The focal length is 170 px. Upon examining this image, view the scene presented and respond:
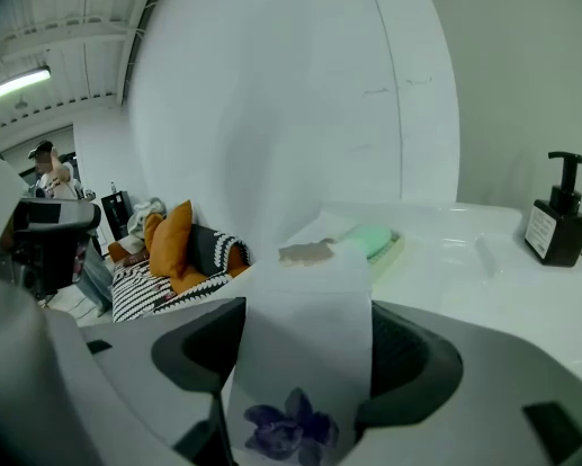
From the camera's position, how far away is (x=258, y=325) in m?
0.099

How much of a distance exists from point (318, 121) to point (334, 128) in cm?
4.1

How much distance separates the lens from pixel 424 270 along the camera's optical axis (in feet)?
0.542

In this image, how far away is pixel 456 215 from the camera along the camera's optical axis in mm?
195

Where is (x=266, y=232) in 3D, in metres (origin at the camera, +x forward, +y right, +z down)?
(0.547, -0.080, -0.001)

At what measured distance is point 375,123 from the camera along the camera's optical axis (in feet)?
0.761

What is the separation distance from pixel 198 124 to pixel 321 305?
77.9 cm

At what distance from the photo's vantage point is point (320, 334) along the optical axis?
8.7 cm

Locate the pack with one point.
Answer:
(306, 367)

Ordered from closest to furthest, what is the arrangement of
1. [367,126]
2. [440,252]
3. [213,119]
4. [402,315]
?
1. [402,315]
2. [440,252]
3. [367,126]
4. [213,119]

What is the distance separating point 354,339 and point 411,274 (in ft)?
0.435

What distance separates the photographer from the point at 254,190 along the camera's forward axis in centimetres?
49.8

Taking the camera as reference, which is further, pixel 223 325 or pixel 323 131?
pixel 323 131

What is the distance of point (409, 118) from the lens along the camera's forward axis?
19.6 centimetres

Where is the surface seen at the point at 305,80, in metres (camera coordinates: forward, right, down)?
(0.266, 0.024, -0.306)

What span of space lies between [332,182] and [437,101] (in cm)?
23.6

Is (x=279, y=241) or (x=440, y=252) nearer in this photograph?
(x=440, y=252)

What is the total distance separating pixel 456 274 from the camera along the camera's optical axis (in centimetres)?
14.3
